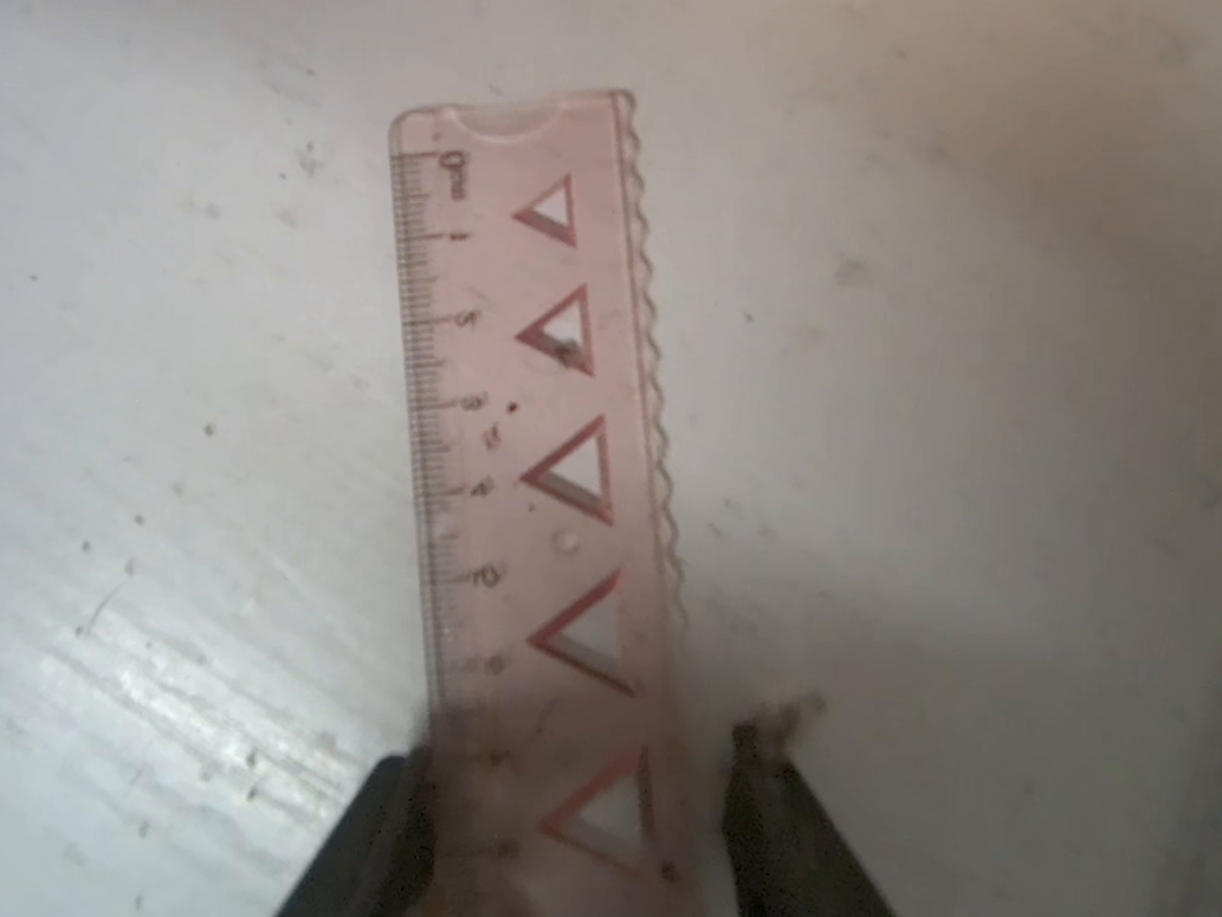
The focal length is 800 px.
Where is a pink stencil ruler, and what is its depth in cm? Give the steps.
Position in the image: (528, 401)
Edge pixels: (421, 584), (673, 573)
Span in pixels = sqrt((673 - 421)**2 + (584 - 573)**2) = 252 px
Real span ~ 2.9 cm
Distance = focal length * real span / span in pixels = 800 * 2.9 / 252 = 9.2 cm
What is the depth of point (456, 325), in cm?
9.4
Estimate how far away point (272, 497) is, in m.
0.093
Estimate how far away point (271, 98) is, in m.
0.095
